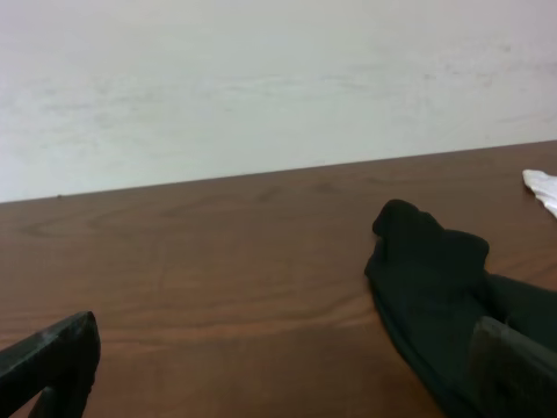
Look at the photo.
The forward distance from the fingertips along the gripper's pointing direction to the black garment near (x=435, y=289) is 7.1 inches.
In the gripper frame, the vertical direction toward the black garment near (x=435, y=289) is down.
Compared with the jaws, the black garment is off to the right.
